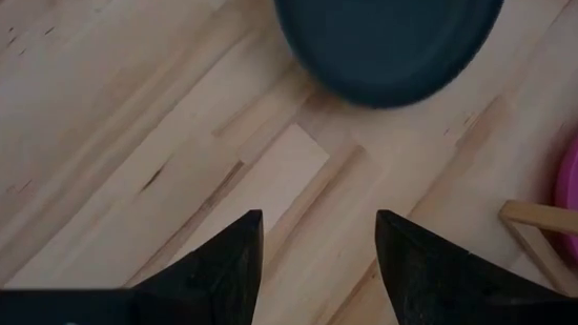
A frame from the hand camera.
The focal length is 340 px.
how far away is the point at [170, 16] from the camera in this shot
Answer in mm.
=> ~238 mm.
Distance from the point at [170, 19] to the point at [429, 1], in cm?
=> ~20.1 cm.
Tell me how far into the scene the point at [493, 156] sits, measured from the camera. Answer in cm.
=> ~33.0 cm.
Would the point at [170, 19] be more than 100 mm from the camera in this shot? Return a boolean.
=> True
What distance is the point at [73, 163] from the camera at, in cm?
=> ~22.5 cm.
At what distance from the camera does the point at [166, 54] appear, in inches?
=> ~9.4 in.
